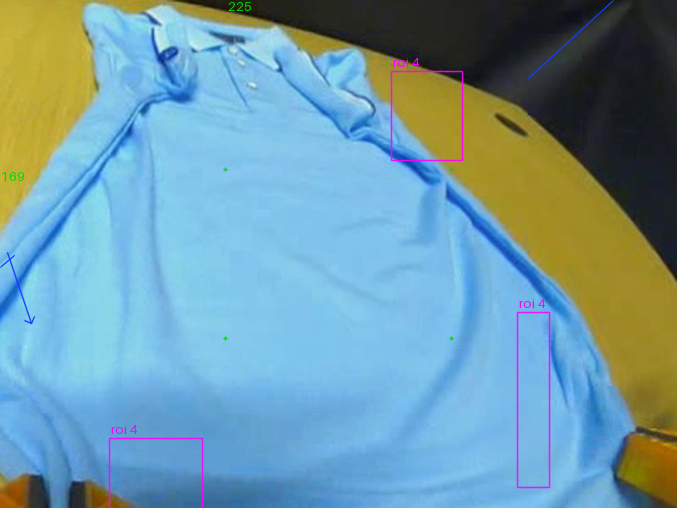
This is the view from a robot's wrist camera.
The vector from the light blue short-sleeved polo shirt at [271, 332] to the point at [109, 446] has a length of 9 centimeters.
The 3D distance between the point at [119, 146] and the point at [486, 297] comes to 24 centimeters.
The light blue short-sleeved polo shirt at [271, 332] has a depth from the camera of 22 centimeters.
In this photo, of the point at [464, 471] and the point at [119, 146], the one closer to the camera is the point at [464, 471].
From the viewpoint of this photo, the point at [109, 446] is 15 centimeters away.
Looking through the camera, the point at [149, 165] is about 27 centimeters away.
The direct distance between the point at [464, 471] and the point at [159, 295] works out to 16 centimeters.
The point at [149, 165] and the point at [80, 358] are 14 centimeters apart.
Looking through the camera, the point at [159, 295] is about 21 centimeters away.
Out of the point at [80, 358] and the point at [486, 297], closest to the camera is the point at [80, 358].
